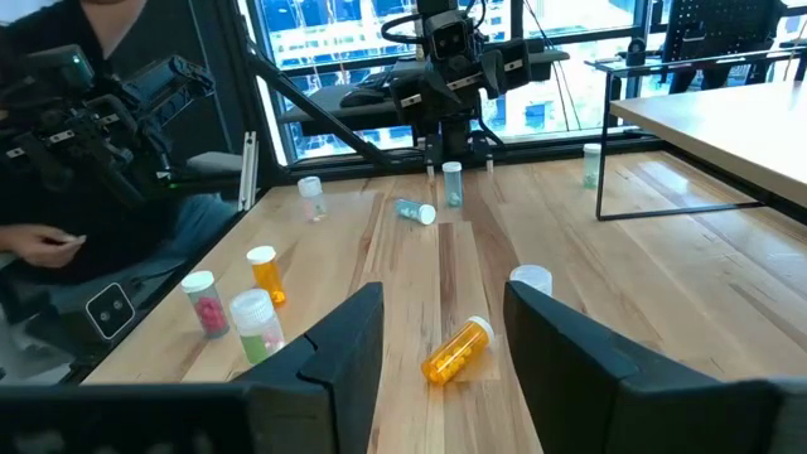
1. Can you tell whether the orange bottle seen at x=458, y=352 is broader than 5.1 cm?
No
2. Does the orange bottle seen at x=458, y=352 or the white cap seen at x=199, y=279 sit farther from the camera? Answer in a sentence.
The white cap sits farther back.
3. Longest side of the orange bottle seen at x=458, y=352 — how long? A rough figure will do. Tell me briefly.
7 cm end to end.
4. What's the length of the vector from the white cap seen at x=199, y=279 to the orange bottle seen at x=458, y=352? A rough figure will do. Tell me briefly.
Straight line: 24 cm.
